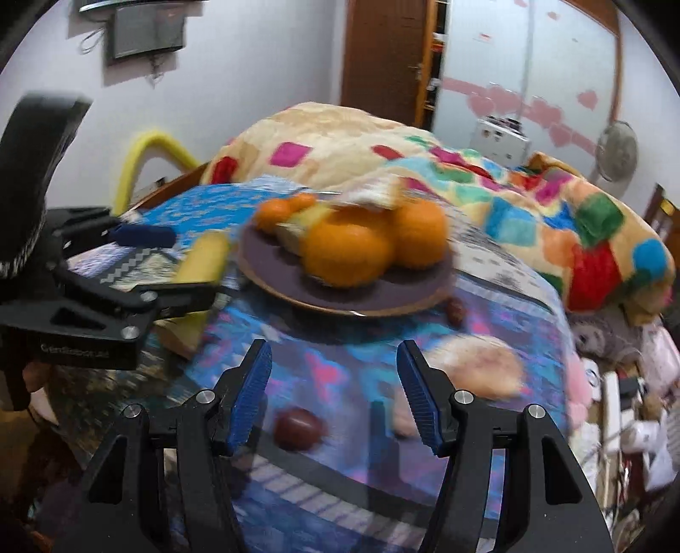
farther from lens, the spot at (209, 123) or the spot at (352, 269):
the spot at (209, 123)
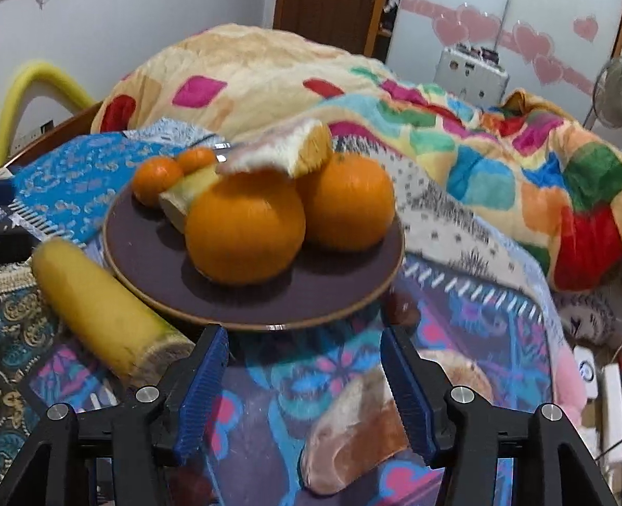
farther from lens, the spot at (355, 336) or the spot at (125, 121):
the spot at (125, 121)
